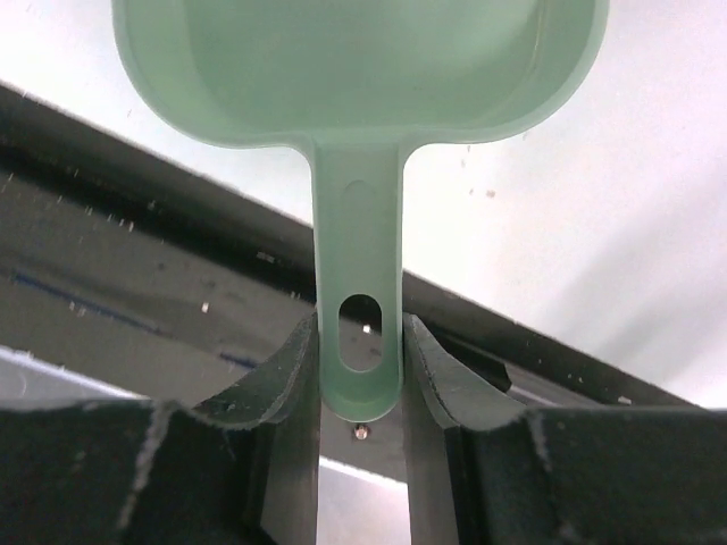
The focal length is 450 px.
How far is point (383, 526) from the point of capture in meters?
0.365

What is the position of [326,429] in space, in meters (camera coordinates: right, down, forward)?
(-0.028, 0.101, 0.290)

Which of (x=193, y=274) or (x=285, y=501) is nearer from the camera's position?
(x=285, y=501)

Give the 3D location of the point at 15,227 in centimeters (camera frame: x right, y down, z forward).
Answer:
(-17.7, -2.4, 22.0)

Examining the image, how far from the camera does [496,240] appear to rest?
8.65 inches

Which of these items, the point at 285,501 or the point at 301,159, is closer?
the point at 285,501

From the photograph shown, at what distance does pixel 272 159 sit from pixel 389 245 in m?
0.093

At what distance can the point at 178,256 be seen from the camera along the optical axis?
0.227 m

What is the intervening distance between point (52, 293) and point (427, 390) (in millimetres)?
240

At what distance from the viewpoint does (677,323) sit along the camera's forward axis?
0.243 metres

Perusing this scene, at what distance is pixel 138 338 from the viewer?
0.836 feet

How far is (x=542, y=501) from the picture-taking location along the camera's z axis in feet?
0.123

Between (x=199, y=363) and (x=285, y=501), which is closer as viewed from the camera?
(x=285, y=501)

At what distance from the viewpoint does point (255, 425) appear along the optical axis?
6.1cm

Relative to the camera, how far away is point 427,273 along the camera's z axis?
23.1 centimetres

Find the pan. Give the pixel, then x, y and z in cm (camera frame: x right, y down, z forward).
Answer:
(364, 68), at (-0.2, -6.8, 14.5)

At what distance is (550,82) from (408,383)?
0.318 feet

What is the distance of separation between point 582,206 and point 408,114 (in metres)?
0.110
